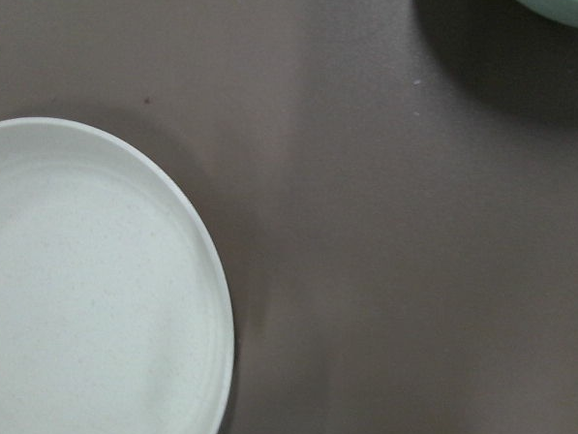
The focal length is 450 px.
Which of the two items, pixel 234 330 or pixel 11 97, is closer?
pixel 234 330

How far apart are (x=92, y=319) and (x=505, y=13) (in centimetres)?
24.4

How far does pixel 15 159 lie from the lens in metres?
0.22

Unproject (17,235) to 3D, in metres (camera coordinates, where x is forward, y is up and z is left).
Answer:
(0.237, -0.010, 0.142)

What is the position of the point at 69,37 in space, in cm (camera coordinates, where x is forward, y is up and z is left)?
(23.8, 9.5, 11.6)

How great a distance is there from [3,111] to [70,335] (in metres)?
0.13

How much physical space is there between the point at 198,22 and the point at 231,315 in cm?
14.4

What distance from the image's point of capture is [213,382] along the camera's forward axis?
212 mm

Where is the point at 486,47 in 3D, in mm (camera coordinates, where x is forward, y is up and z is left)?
(197, 75, -88)

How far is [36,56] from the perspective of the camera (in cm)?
24.2

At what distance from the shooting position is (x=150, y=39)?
22.9 cm

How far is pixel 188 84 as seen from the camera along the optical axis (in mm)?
225

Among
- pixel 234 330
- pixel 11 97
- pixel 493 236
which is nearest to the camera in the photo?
pixel 493 236

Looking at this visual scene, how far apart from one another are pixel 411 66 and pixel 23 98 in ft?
0.67

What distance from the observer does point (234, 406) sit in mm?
221

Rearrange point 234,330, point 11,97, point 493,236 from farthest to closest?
point 11,97 → point 234,330 → point 493,236

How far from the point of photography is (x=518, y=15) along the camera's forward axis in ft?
0.64

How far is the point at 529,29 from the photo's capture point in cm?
19.4

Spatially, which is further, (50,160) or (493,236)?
(50,160)

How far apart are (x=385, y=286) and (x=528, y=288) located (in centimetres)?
6.1

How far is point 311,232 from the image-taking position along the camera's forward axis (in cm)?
21.3

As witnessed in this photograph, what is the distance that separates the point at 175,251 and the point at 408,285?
0.365ft
